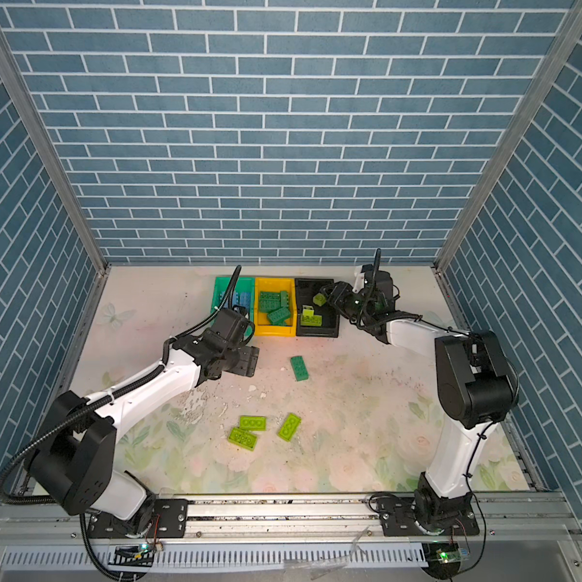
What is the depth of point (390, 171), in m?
1.004
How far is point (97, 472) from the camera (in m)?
0.436
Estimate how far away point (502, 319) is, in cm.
97.4
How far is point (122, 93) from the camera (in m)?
0.844
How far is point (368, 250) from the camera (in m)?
1.236
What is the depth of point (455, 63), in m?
0.798
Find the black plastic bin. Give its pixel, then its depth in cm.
(308, 289), 115.6 cm
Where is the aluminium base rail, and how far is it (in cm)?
(232, 538), 74.1 cm
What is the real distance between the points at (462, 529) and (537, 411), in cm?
34.1
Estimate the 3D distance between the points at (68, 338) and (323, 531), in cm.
86.3
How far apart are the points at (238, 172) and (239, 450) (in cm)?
73.1
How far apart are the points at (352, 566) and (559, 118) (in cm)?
105.1
